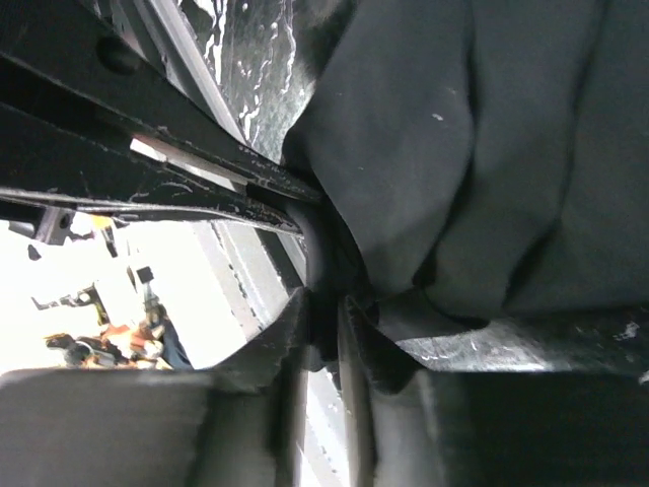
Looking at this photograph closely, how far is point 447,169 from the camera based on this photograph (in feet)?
0.349

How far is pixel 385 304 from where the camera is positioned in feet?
0.464

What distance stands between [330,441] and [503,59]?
0.241 metres

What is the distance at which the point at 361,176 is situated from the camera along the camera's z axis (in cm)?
13.3

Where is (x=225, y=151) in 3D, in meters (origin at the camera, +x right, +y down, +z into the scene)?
(-0.031, -0.029, 0.119)

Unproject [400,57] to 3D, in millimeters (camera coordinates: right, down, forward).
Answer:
(19, -51, 107)

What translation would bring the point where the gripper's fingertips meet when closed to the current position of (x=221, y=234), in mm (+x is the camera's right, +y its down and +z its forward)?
(-74, -29, 131)

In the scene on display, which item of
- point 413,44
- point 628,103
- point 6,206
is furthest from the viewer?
point 6,206

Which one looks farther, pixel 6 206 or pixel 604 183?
pixel 6 206

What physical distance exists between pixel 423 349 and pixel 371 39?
4.12 inches

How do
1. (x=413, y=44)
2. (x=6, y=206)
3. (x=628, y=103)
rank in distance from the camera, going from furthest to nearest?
(x=6, y=206) → (x=413, y=44) → (x=628, y=103)

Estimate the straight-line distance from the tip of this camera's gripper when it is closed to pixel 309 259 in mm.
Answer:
19

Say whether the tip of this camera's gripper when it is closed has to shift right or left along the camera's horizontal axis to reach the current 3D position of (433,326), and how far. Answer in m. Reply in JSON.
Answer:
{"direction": "right", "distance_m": 0.036}

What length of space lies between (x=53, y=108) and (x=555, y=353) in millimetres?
139

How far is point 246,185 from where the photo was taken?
0.457 feet

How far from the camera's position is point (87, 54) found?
90 mm

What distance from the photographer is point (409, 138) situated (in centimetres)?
11.4

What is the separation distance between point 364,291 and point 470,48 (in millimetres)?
82

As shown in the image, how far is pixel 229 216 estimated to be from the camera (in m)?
0.125

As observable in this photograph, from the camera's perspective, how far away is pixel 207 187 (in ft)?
0.391

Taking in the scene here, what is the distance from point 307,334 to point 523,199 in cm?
7.2

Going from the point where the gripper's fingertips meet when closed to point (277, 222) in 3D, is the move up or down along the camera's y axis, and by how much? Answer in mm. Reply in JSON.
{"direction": "up", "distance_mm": 28}

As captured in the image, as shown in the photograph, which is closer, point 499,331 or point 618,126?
point 618,126

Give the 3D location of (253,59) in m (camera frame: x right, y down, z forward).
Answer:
(-0.032, -0.080, 0.168)

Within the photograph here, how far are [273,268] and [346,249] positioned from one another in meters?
0.098

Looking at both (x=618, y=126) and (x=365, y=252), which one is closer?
(x=618, y=126)

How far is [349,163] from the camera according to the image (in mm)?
135
